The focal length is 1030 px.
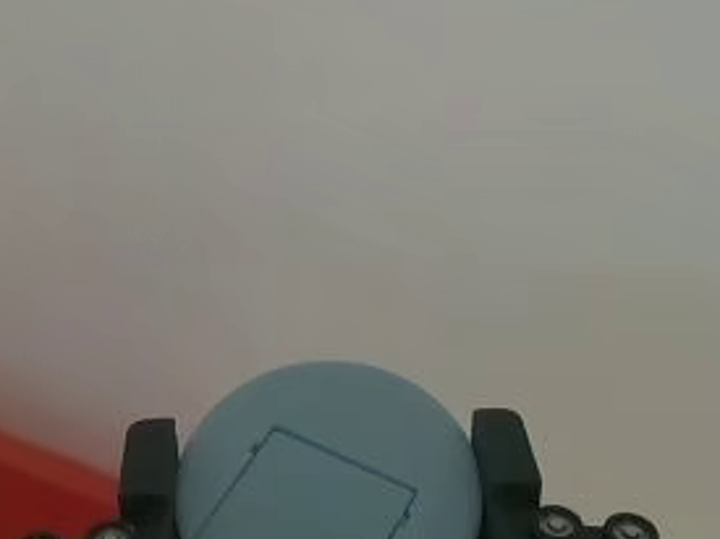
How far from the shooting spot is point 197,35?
361 millimetres

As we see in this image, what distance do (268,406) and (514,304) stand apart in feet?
0.709

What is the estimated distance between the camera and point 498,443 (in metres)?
0.165

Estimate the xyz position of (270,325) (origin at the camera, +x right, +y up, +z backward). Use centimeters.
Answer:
(-3.5, -2.2, -40.4)

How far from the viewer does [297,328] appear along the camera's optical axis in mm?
402

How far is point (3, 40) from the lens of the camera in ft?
1.295

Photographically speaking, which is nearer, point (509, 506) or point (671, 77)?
point (509, 506)

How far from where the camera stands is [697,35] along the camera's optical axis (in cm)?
31.8

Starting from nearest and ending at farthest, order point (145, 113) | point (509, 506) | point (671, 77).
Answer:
1. point (509, 506)
2. point (671, 77)
3. point (145, 113)

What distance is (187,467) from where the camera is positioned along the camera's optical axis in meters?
0.164

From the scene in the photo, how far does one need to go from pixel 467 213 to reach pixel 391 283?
4.1 cm

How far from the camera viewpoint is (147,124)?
38.4 centimetres

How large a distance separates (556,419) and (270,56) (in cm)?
16.9

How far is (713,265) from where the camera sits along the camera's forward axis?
0.347 m

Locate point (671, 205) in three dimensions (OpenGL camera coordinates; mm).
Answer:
(101, 21, -343)

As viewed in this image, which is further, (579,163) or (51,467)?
(51,467)

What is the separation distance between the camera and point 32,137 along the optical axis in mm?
409

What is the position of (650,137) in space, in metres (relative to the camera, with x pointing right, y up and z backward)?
(0.092, 0.043, -0.335)

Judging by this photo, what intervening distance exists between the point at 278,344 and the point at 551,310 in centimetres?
10.7

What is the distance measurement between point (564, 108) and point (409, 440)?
20.0 centimetres

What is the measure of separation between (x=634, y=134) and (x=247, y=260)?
149mm

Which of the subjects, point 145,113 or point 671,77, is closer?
point 671,77

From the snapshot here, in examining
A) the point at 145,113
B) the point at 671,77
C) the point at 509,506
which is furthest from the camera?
the point at 145,113
